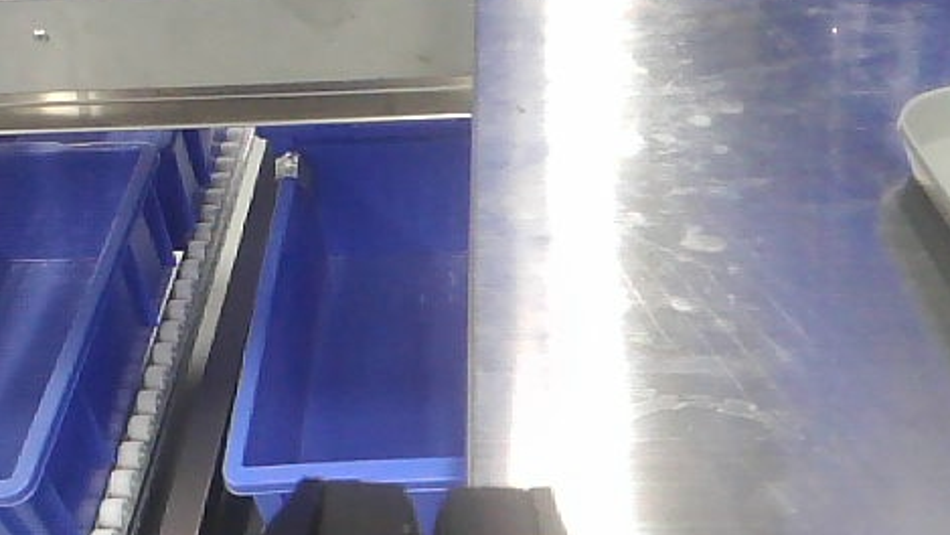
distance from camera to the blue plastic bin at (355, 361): 1.017 m
